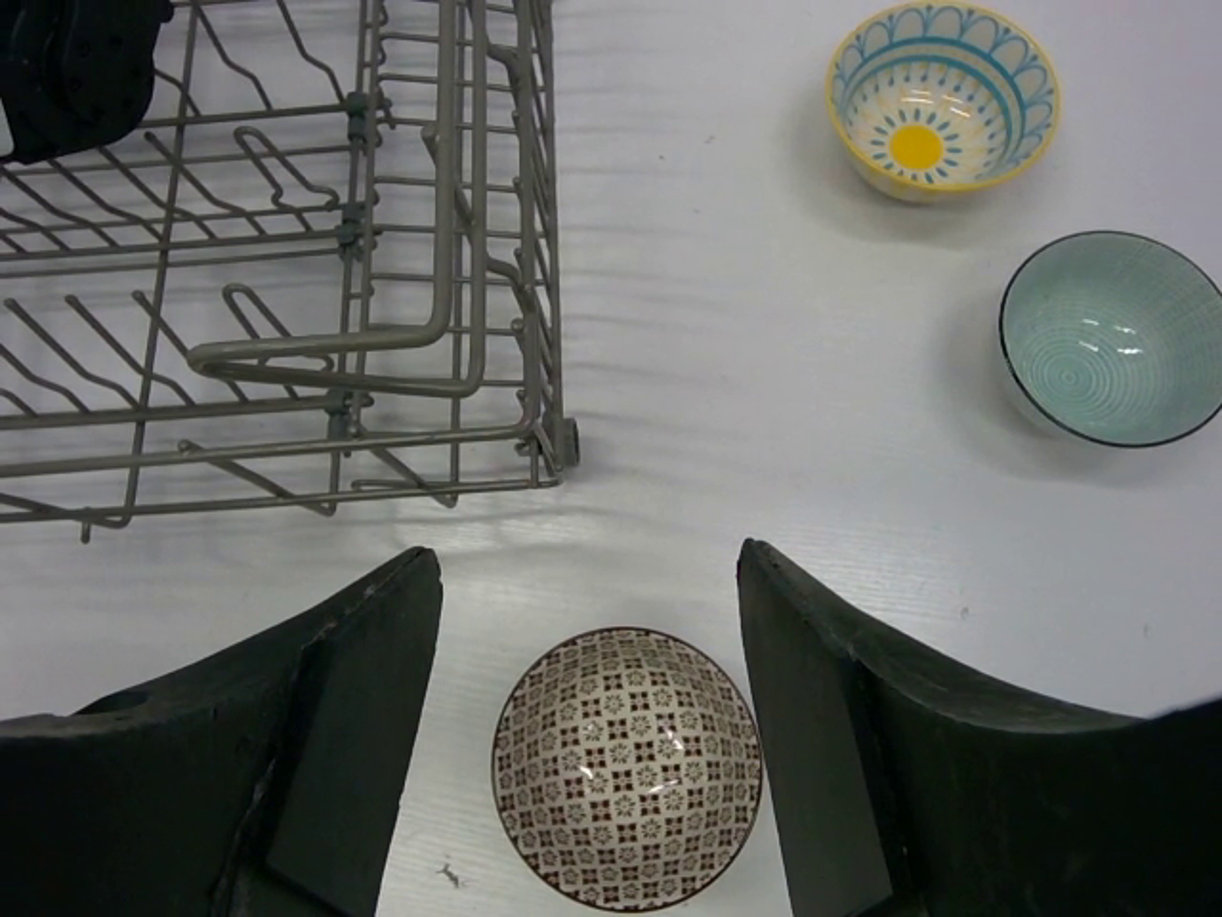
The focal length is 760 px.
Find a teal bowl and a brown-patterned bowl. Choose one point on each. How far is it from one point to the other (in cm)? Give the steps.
Teal bowl: pixel (1110, 316), depth ≈ 39.4 cm
Brown-patterned bowl: pixel (625, 753), depth ≈ 36.9 cm
Offset in the image plane ≈ 33.8 cm
Depth offset = 39.4 - 36.9 = 2.5 cm
Straight-line distance = √(offset in the image plane² + depth offset²) = √(33.8² + 2.5²) = 33.9 cm
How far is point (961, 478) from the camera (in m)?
0.404
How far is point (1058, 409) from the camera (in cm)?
39.4
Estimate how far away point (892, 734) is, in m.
0.070
